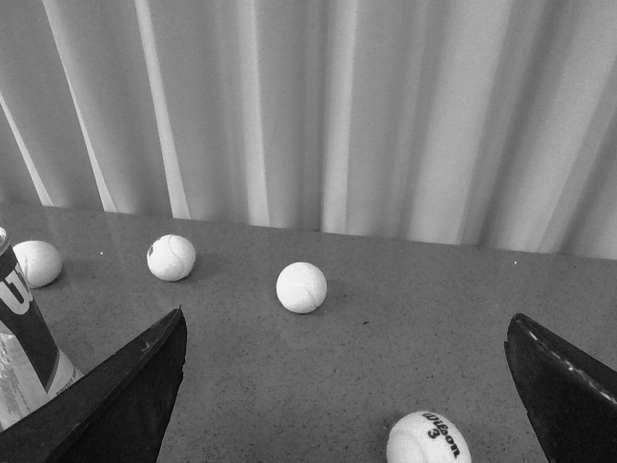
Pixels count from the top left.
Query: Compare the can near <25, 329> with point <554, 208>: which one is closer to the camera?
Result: The can near <25, 329>
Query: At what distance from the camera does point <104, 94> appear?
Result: 24.6 in
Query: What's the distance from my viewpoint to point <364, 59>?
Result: 21.4 in
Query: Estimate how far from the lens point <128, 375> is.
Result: 2.9 in
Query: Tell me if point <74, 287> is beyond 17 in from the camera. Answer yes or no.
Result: Yes
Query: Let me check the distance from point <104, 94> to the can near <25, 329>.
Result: 18.9 in
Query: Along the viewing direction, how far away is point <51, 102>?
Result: 26.1 in
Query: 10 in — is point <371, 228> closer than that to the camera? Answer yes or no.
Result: No
